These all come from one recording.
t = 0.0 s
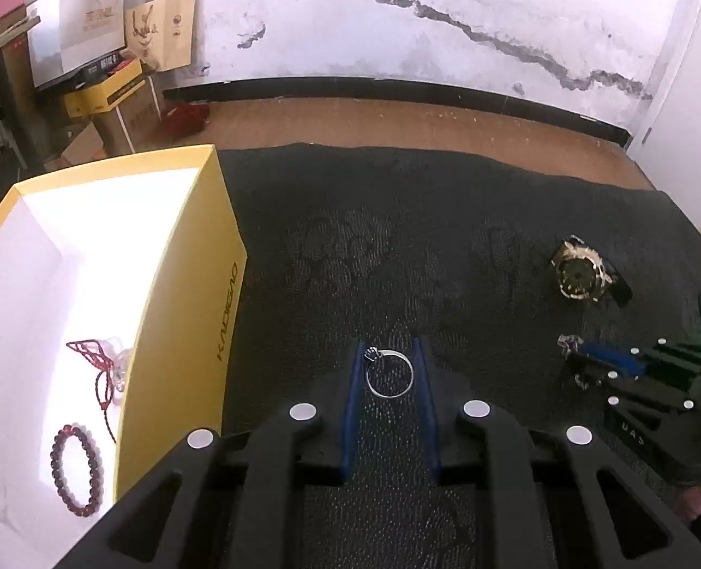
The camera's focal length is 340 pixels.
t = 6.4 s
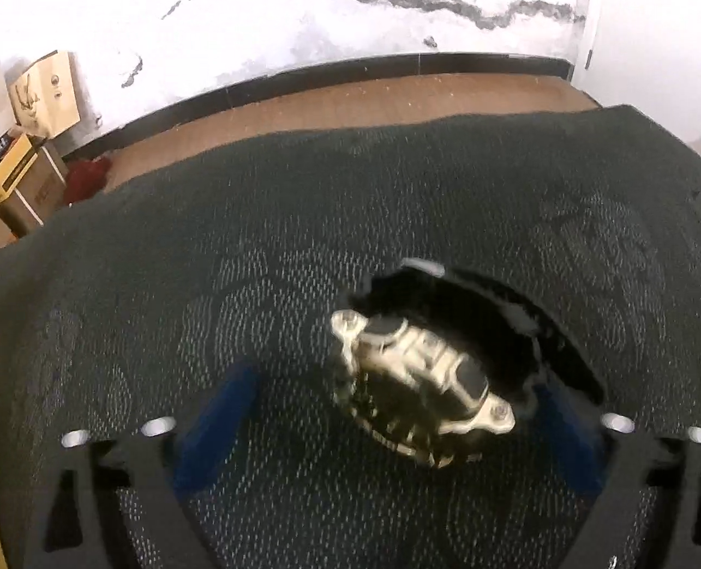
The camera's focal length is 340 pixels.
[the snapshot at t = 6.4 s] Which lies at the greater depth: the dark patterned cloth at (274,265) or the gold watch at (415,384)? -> dark patterned cloth
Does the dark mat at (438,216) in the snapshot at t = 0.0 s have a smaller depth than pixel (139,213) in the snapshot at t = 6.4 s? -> no
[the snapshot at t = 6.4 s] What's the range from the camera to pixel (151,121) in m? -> 1.120
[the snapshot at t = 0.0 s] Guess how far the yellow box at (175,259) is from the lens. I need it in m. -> 0.145
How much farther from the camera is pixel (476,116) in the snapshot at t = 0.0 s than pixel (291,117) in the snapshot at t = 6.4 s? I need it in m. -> 0.227
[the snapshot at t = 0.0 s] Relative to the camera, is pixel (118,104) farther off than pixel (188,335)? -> yes
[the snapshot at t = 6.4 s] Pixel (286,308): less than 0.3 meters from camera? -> yes
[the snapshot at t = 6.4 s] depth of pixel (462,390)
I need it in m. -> 0.068
